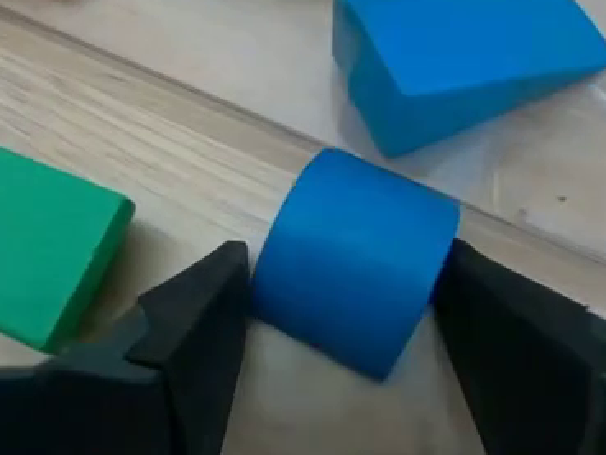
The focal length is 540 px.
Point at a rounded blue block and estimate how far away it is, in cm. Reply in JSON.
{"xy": [363, 232], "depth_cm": 9.5}
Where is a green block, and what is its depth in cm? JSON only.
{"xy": [5, 242], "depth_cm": 9.5}
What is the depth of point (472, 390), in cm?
9.1
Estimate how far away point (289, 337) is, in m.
0.105
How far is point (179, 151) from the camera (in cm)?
12.2
